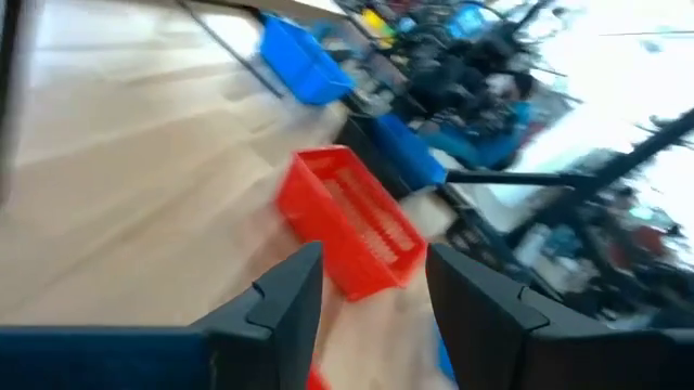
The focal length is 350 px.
What's the depth of point (x=592, y=193) in this frame (mm)?
687

What's the depth of point (x=112, y=186) in this frame (mm)?
236

What's the depth of point (x=39, y=80) in this frame (mm)?
252

What's the depth of point (x=380, y=280) in this frame (mm)?
302

What's the depth of point (x=510, y=134) in this frame (mm)?
541

What's the depth of point (x=614, y=107) in this frame (mm)?
2353

What distance separates point (x=608, y=273) from the camera (mm)?
798

